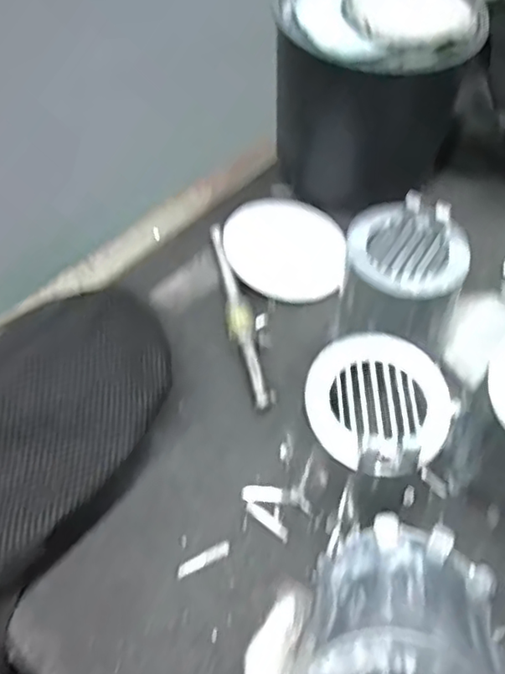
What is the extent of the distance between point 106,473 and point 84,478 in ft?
0.047

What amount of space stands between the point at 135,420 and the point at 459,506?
0.241 meters

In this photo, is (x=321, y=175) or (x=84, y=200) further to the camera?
(x=84, y=200)

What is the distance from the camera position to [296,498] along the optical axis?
46.8 cm

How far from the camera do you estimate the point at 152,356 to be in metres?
0.475

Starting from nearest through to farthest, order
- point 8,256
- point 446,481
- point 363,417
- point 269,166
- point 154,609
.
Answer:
point 363,417 < point 154,609 < point 446,481 < point 269,166 < point 8,256

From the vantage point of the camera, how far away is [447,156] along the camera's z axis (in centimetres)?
64.5

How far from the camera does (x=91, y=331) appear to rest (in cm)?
46.8

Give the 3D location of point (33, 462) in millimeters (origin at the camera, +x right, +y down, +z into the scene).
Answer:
(-141, 81, 421)

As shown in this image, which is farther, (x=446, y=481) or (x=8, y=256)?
(x=8, y=256)

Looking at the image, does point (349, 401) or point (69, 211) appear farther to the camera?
point (69, 211)

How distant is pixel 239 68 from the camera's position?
1407 mm

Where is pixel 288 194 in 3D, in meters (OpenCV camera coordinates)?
(0.037, -0.147, 0.652)

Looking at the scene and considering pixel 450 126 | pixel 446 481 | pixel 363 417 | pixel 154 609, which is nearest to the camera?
pixel 363 417

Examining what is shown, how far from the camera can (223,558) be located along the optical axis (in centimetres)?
44.5

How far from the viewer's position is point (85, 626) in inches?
16.49

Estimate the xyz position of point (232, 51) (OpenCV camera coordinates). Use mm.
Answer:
(-45, -637, 1390)

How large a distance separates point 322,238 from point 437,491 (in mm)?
265

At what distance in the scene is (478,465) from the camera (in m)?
0.432

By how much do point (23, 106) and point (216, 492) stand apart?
1038mm

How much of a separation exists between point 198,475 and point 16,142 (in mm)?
1003

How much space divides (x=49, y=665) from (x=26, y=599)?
43 mm

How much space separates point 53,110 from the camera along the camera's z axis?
1.271 metres
